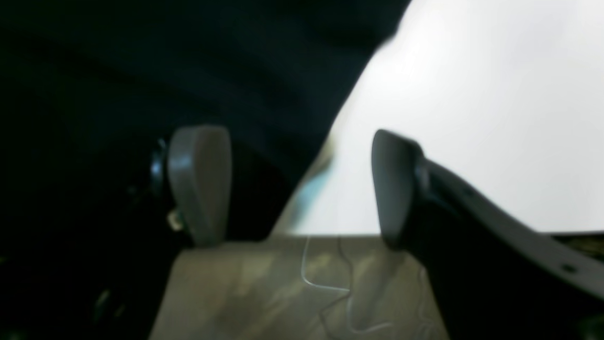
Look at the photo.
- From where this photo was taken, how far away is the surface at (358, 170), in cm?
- 13.4 cm, roughly.
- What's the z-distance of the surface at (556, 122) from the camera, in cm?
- I'd say 15.1 cm.
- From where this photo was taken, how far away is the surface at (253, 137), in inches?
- Roughly 4.9 in from the viewpoint.
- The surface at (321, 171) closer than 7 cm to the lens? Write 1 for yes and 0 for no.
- 0
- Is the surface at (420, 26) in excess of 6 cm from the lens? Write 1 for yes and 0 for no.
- 1
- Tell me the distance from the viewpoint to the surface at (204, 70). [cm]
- Roughly 11.7 cm from the viewpoint.
